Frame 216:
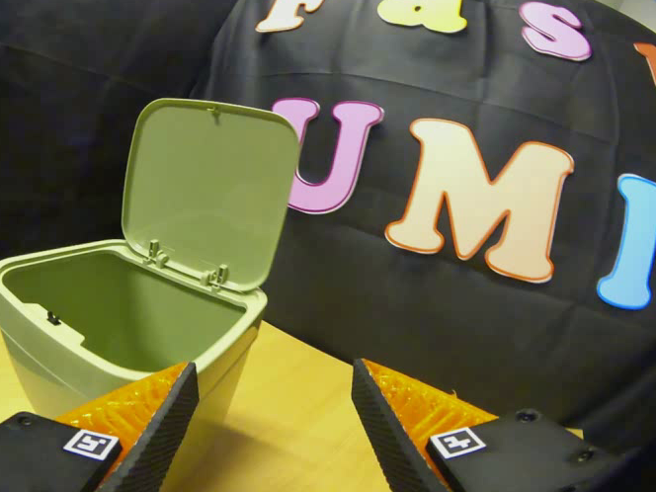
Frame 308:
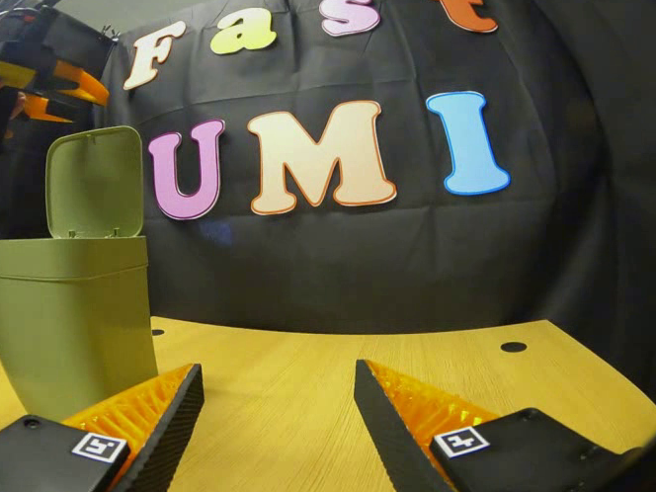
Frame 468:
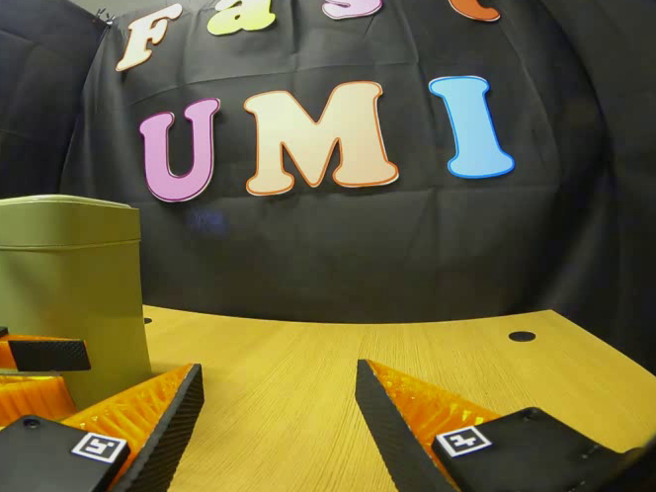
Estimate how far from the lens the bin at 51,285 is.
roughly 19.4 cm

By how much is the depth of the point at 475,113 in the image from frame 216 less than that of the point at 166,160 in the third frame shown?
25.7 cm

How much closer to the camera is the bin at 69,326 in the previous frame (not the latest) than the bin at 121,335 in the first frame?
11.8 cm

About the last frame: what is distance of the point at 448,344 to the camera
roughly 54.7 cm

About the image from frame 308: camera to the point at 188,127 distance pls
roughly 88.1 cm

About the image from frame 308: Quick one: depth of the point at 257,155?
roughly 82.2 cm

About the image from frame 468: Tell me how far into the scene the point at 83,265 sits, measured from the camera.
roughly 23.3 cm

